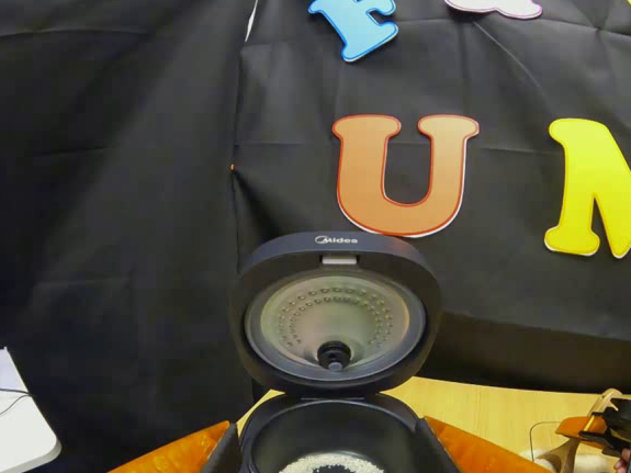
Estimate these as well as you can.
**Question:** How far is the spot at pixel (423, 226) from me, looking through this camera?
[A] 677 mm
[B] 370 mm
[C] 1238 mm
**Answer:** A

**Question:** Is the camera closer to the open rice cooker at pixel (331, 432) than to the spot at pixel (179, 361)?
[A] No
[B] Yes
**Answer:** B

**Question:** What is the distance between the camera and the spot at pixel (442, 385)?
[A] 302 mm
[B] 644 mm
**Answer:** B

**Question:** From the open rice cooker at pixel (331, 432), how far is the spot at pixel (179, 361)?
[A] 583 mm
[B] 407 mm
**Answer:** A

